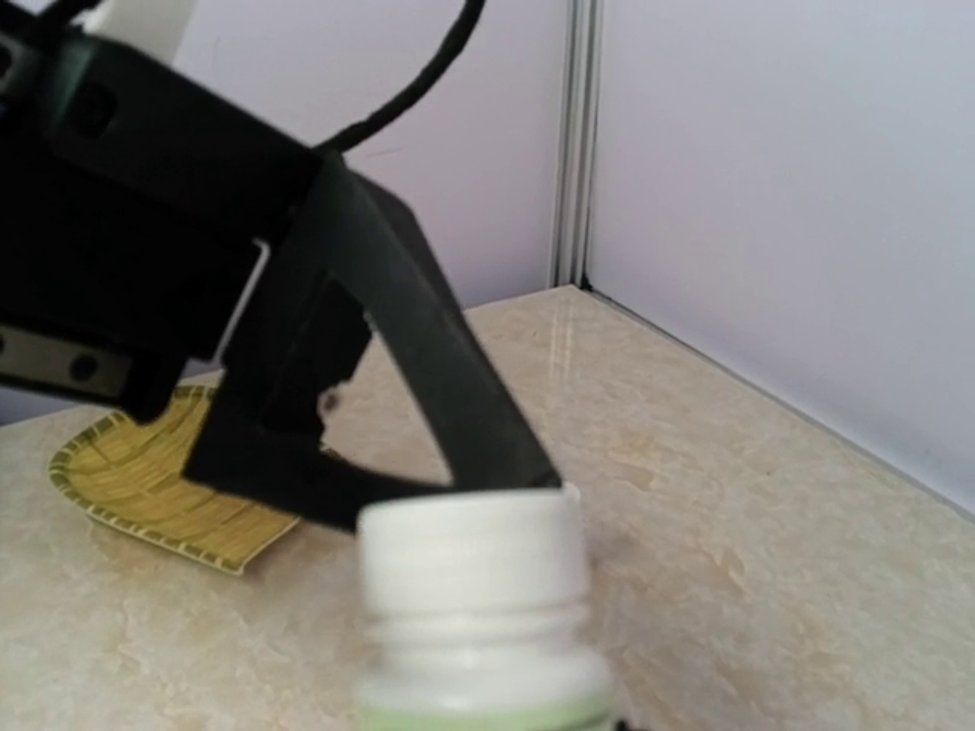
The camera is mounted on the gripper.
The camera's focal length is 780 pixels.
Input: How much jaw opening does the white cap at [451, 552] require? Give it in centimetres. Digits only.
Output: 1.2
Input: Whats the length of the white cap at [451, 552]
Give it in centimetres. Digits only.
Output: 2.3
Input: What's the distance from my viewpoint to the white bottle at [476, 577]? Give it in centimetres. Digits only.
Output: 7.3
Input: Measure the straight-line distance from the white bottle at [476, 577] to the white cap at [451, 552]. Give it in centimetres. Digits only.
Output: 0.3
Input: How much distance separates the camera from the white cap at [451, 552]? Give it in centimetres. Digits only.
Output: 7.4
